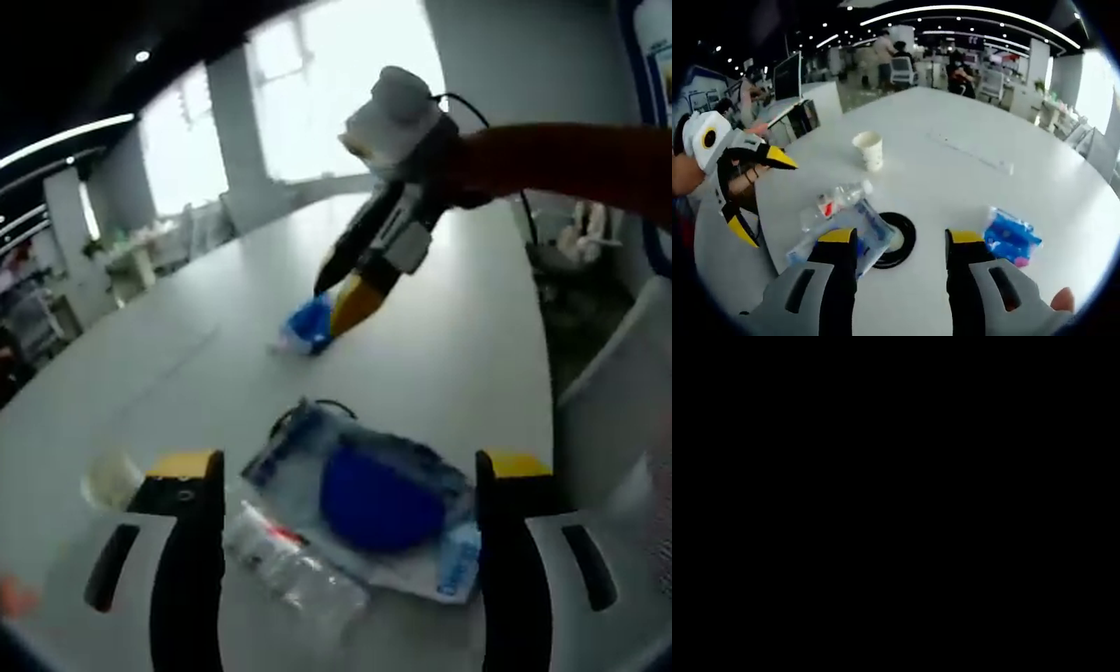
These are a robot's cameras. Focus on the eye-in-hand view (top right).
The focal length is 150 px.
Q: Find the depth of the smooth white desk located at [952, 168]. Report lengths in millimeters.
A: 373 mm.
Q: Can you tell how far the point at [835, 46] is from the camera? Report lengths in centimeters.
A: 313 cm.
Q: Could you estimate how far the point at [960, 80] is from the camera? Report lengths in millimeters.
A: 1859 mm.
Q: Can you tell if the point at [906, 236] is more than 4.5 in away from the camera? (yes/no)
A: Yes.
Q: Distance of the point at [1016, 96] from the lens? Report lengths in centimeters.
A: 188 cm.
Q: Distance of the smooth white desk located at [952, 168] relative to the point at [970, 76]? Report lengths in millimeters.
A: 2226 mm.
